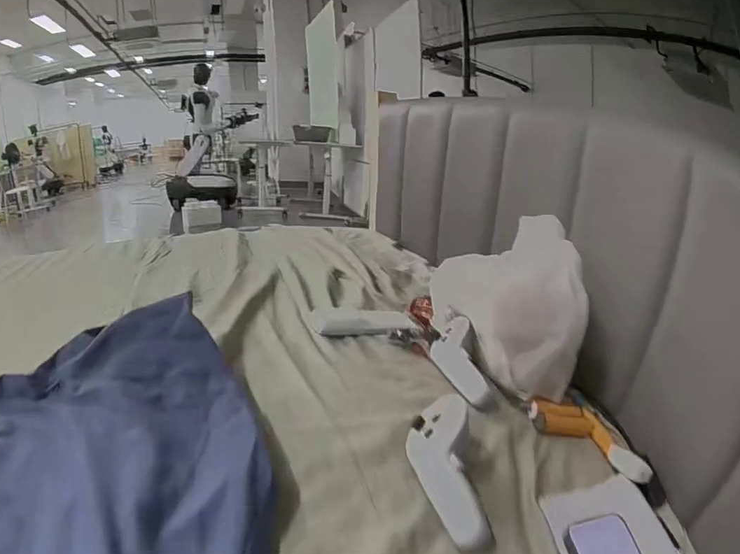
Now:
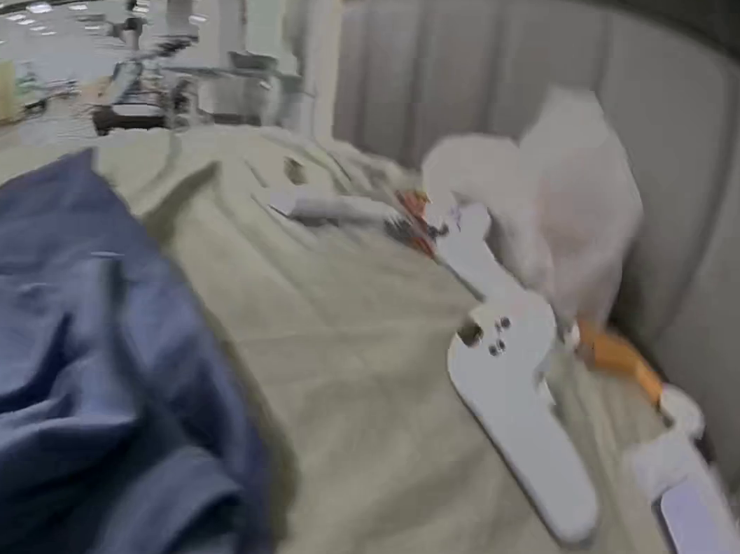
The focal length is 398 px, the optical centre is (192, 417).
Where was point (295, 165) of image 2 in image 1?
[337, 275]
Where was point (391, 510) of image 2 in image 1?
[344, 522]
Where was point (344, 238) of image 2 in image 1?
[358, 351]
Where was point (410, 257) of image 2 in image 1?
[406, 361]
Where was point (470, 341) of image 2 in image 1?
[418, 428]
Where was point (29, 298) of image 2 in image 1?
[155, 400]
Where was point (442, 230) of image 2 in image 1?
[438, 334]
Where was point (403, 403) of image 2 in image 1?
[366, 468]
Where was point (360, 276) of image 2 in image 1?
[362, 383]
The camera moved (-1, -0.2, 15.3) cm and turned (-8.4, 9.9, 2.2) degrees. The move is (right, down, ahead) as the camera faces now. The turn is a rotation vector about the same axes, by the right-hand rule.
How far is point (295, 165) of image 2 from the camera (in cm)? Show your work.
Same point in image 1: (337, 275)
Lens distortion: too large to triangulate
Depth by eye ≈ 42.7 cm
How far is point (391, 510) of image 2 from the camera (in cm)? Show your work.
Same point in image 1: (344, 522)
Lens distortion: too large to triangulate
Depth by eye ≈ 12.6 cm
